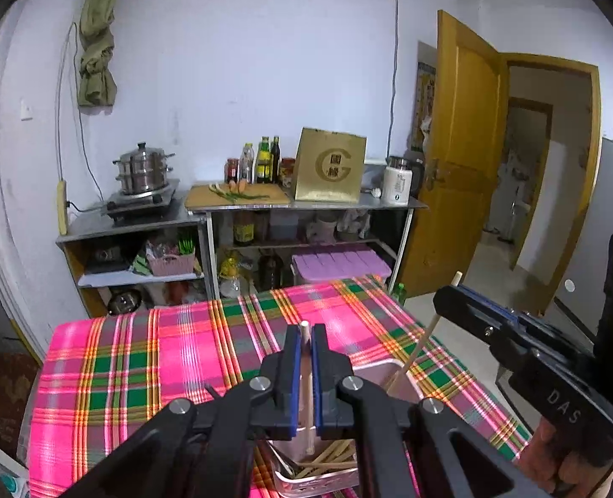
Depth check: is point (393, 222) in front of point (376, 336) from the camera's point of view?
No.
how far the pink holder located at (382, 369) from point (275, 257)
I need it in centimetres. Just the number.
134
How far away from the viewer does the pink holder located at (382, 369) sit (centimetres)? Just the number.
25
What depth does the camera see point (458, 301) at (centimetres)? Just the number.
12
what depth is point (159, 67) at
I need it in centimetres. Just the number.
96
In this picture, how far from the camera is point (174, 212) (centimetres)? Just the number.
98
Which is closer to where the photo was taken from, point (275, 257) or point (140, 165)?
point (140, 165)
